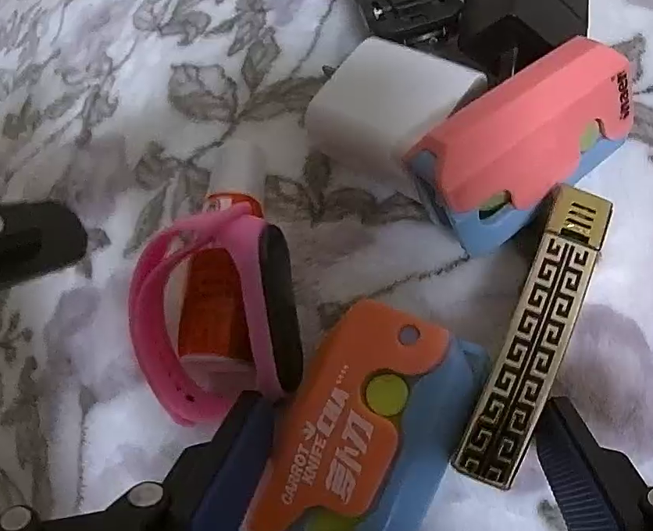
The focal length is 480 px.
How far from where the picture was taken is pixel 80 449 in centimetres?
15.4

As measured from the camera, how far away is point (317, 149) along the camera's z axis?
0.17m

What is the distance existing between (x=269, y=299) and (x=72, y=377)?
3.97 inches

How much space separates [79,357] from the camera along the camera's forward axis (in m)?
0.17

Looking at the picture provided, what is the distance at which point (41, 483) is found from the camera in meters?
0.15

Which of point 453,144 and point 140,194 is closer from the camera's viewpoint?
point 453,144

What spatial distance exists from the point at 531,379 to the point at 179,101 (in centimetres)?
17.9

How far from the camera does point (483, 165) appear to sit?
0.11 meters

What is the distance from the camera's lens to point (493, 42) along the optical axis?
131 mm

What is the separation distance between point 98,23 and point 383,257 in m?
0.25

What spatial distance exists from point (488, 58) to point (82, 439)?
0.19 meters

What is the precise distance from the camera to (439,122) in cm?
12.6

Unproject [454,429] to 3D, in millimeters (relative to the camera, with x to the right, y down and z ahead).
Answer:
(29, 39, 106)

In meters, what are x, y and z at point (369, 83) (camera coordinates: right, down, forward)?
(0.012, -0.056, 0.139)

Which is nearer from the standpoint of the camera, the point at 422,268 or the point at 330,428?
the point at 330,428

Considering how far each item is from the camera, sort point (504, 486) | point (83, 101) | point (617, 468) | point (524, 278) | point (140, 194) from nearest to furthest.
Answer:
point (617, 468)
point (504, 486)
point (524, 278)
point (140, 194)
point (83, 101)

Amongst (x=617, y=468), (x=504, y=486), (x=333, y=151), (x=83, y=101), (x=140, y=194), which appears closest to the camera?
(x=617, y=468)

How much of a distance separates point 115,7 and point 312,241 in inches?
8.95

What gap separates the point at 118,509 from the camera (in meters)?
0.07

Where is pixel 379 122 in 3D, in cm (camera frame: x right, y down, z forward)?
(1.4, -4.1, 13.2)

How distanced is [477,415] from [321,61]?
0.481 ft

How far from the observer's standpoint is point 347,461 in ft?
0.35

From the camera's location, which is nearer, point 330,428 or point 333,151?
point 330,428
